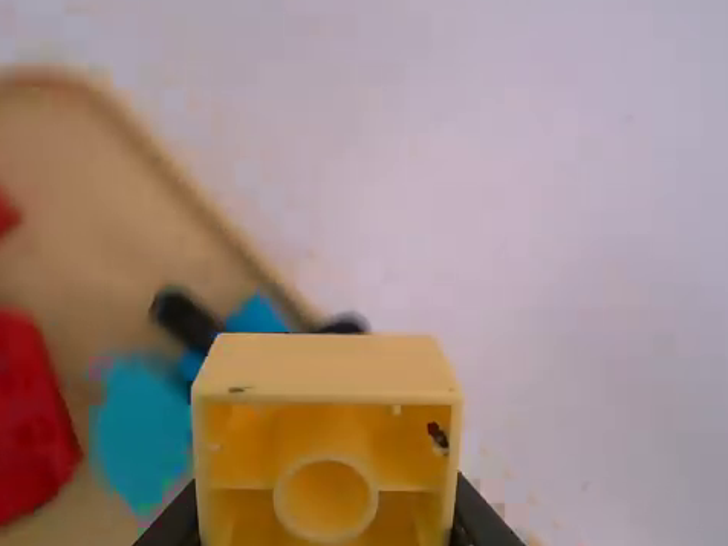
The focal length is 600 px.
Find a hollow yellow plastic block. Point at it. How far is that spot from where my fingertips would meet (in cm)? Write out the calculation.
Where the fingertips would meet: at (325, 505), depth ≈ 9.5 cm
Hollow yellow plastic block: at (328, 435), depth ≈ 7.1 cm
Forward = object depth − fingertip depth = 7.1 − 9.5 = -2.4 cm
Right of the fingertips ≈ 0.0 cm
Down from the fingertips ≈ -1.7 cm
Total distance = √(forward² + right² + down²) = √((-2.4)² + 0.0² + (-1.7)²) = 2.9 cm
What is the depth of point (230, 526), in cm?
7.7
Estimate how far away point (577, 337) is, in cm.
20.0
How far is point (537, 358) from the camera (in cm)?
20.0
